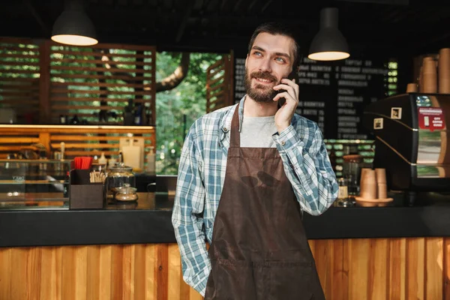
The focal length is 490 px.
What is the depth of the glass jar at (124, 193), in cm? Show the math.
Edge pixels: (114, 195), (137, 195)
True span ≈ 14.1 cm
Apparent span = 137 - 114 = 23 px
Depth = focal length × true span / apparent span = 490 × 14.1 / 23 = 300.4 cm
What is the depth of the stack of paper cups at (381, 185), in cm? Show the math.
Edge pixels: (380, 168), (382, 199)
True span ≈ 20.5 cm
Apparent span = √((382 - 380)² + (199 - 168)²) = 31 px
Depth = focal length × true span / apparent span = 490 × 20.5 / 31 = 324.0 cm
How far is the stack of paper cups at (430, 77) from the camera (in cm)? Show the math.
Edge pixels: (428, 56), (430, 93)
True span ≈ 24.1 cm
Apparent span = √((430 - 428)² + (93 - 56)²) = 37 px
Depth = focal length × true span / apparent span = 490 × 24.1 / 37 = 319.2 cm
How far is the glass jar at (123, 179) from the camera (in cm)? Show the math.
Edge pixels: (120, 162), (120, 201)
True span ≈ 24.7 cm
Apparent span = 201 - 162 = 39 px
Depth = focal length × true span / apparent span = 490 × 24.7 / 39 = 310.3 cm
